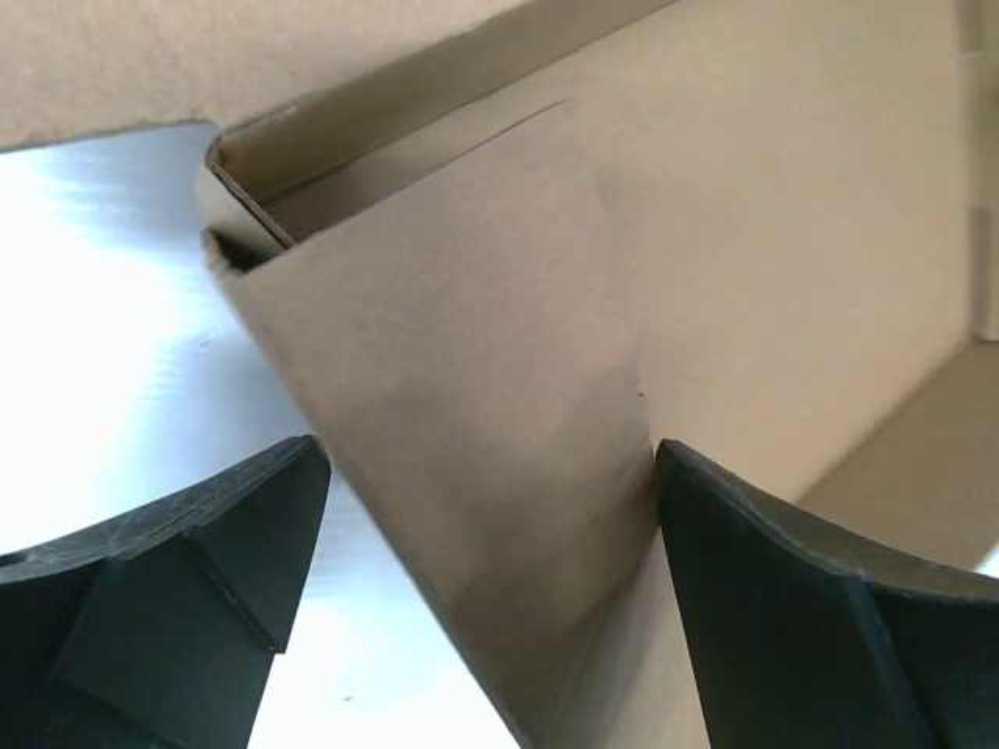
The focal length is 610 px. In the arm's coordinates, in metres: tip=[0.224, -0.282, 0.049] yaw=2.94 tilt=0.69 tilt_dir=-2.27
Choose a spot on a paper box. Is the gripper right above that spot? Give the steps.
Paper box: pixel (504, 287)
Spot straight below the gripper: (484, 439)
Gap right in the image ≈ -0.005 m (as if seen from straight overhead; perspective puts the point's pixel right of the landing spot)
Gap up in the image ≈ 0.042 m
Image right, in the arm's axes = (cos(yaw), sin(yaw)) = (cos(2.94), sin(2.94)) = (-0.980, 0.200)
Image up, in the arm's axes = (-sin(yaw), cos(yaw)) = (-0.200, -0.980)
Move = gap right × image right + gap up × image up = -0.005 × (-0.980, 0.200) + 0.042 × (-0.200, -0.980) = (-0.004, -0.042) m
Target = tip + move = (0.224, -0.282) + (-0.004, -0.042) = (0.220, -0.324) m
Length of the move = √((-0.004)² + (-0.042)²) = 0.042 m
Lined up (within 0.02 m)? 0.042 ≥ 0.02, so no
